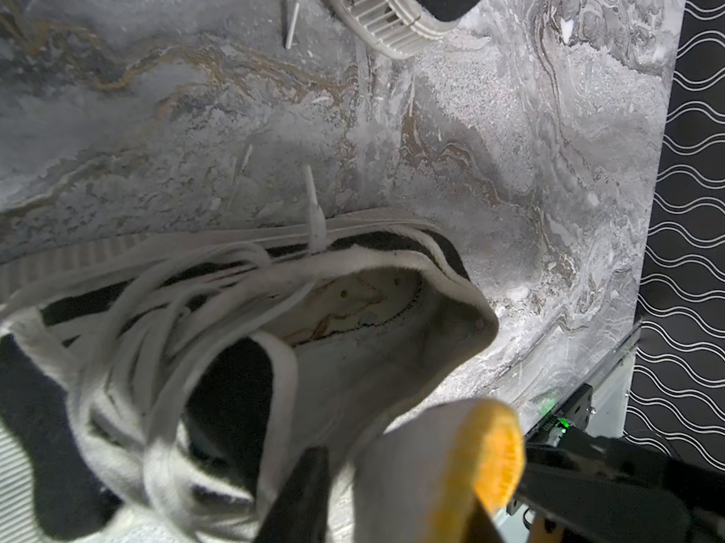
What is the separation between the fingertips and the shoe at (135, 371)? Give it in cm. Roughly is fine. about 7 centimetres
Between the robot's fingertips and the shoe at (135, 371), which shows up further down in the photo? the robot's fingertips
